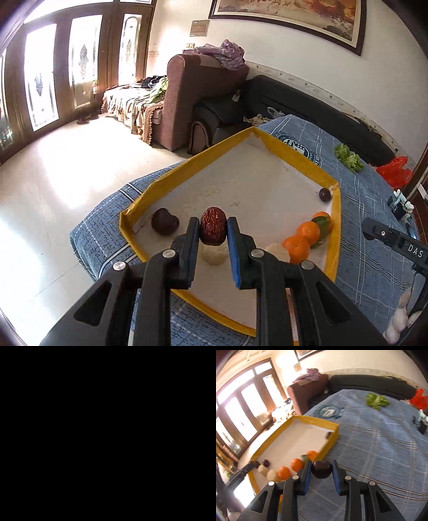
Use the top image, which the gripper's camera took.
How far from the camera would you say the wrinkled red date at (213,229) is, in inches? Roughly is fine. Approximately 4 inches
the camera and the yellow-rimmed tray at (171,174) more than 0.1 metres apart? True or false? True
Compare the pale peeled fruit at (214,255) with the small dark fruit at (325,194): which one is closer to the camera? The pale peeled fruit
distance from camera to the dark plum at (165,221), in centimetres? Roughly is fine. Approximately 16 centimetres
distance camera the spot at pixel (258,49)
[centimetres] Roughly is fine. Approximately 140 centimetres
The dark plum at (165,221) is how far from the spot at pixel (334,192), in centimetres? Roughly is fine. Approximately 31 centimetres
